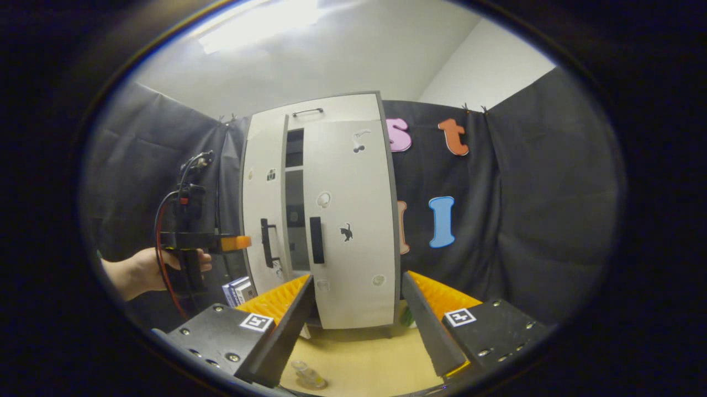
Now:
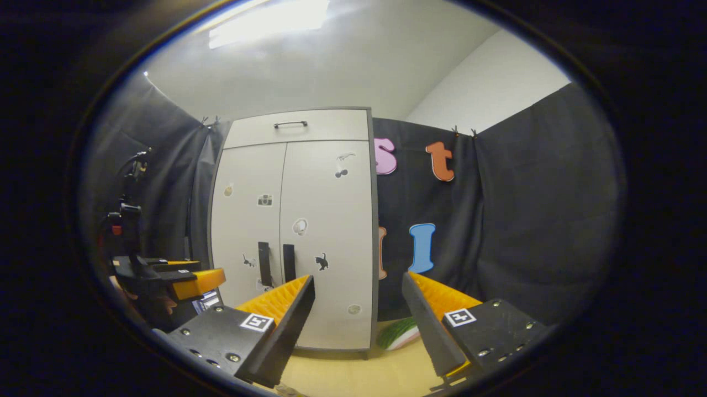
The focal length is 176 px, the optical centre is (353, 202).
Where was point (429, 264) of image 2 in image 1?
[451, 238]
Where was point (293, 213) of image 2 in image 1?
[317, 189]
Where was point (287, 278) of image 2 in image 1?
[314, 249]
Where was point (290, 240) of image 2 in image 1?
[316, 213]
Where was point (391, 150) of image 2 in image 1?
[404, 128]
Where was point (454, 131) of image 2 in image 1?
[464, 108]
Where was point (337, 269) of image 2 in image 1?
[361, 240]
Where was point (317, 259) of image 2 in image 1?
[342, 230]
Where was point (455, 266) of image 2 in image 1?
[477, 240]
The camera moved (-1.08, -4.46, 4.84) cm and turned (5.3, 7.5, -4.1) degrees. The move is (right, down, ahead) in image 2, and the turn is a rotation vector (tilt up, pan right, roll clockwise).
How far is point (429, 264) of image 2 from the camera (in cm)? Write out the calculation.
Same point in image 1: (451, 238)
Lens distortion: too large to triangulate
Estimated depth: about 87.4 cm
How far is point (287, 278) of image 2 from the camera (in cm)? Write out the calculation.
Same point in image 1: (314, 249)
Lens distortion: too large to triangulate
Estimated depth: about 40.9 cm
